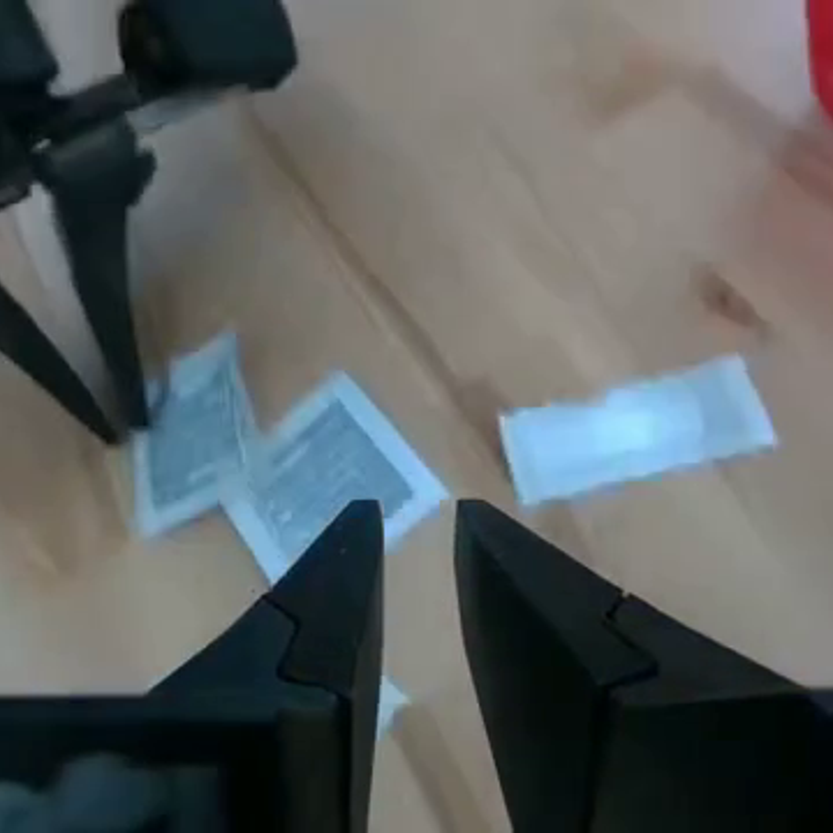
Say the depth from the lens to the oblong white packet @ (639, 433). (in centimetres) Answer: 18.6
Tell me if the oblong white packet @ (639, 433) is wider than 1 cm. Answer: Yes.
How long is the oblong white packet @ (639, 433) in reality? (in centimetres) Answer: 6.3
